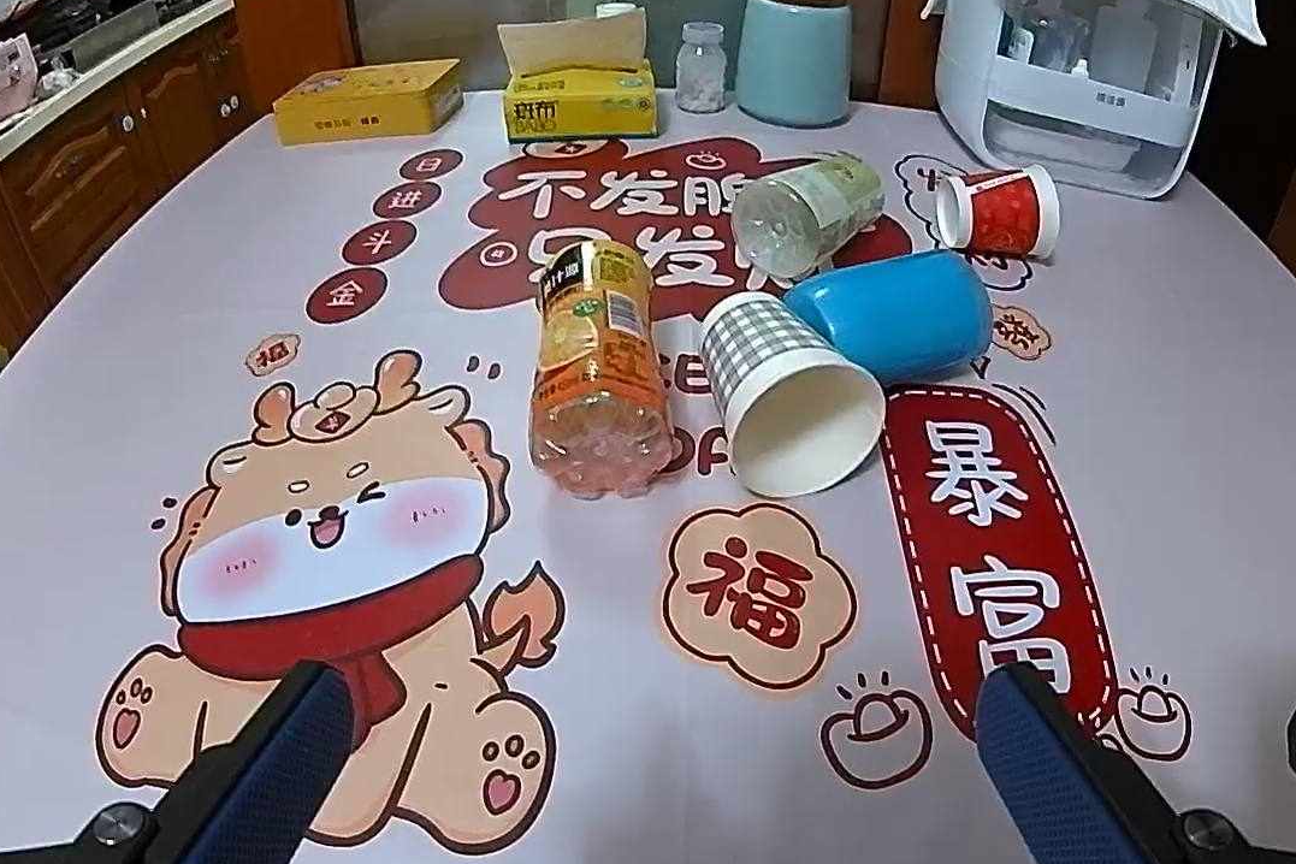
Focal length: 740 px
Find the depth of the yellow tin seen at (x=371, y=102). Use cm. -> 62.1 cm.
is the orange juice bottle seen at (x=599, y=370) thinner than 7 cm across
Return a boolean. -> True
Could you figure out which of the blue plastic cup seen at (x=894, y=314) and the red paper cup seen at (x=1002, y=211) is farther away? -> The red paper cup.
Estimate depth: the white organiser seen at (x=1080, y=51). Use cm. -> 51.5 cm.
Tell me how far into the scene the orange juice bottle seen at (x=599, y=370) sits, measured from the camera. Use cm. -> 30.4 cm.
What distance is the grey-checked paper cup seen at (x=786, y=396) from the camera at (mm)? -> 305 mm.
